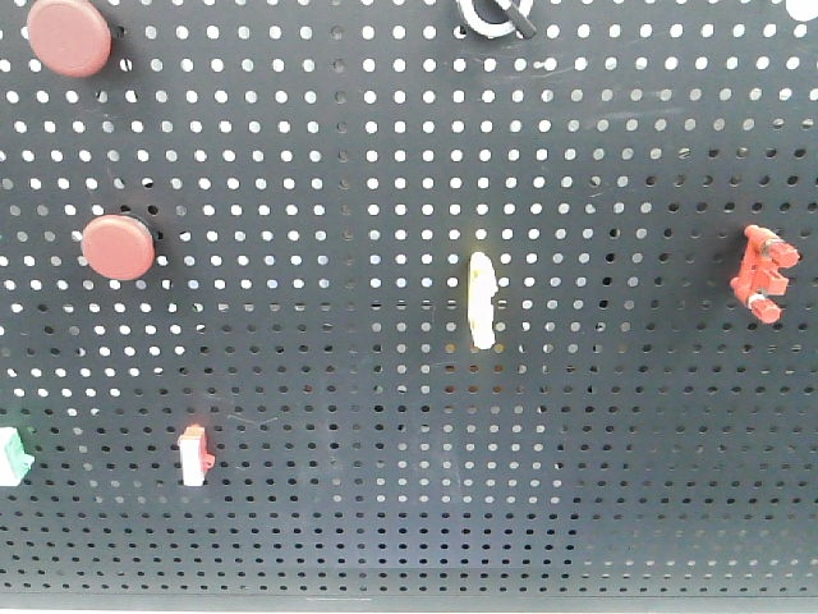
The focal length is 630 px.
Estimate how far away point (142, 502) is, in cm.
46.5
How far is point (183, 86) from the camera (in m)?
0.34
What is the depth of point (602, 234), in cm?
37.3
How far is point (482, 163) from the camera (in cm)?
35.2
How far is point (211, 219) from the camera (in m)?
0.36
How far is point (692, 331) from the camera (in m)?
0.40
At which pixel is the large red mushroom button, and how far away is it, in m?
(72, 37), 0.302 m
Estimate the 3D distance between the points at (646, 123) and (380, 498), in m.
0.31
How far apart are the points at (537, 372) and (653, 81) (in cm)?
18.7
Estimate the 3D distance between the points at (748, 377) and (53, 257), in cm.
44.7
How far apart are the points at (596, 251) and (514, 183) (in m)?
0.07
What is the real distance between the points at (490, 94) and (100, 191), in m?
0.23
